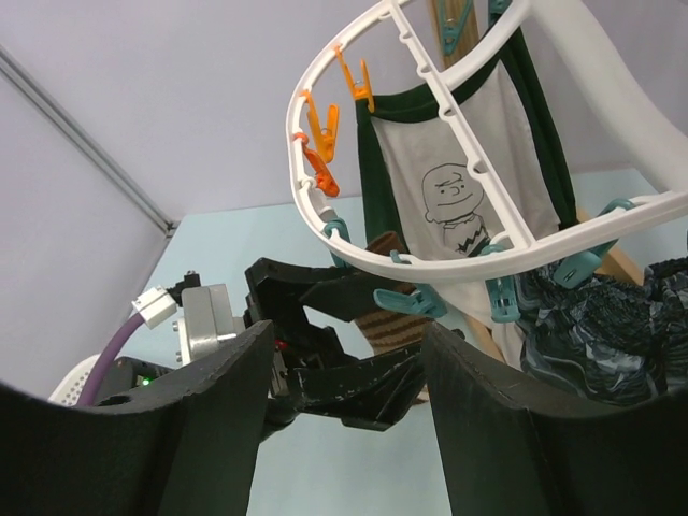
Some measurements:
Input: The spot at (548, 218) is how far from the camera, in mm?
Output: About 577 mm.
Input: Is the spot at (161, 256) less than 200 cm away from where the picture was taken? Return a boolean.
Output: True
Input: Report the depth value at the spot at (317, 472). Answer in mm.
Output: About 620 mm.
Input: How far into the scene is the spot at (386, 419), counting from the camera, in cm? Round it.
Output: About 29 cm.
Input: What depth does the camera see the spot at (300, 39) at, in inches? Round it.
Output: About 25 in.
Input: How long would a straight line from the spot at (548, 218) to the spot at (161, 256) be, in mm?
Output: About 851 mm.
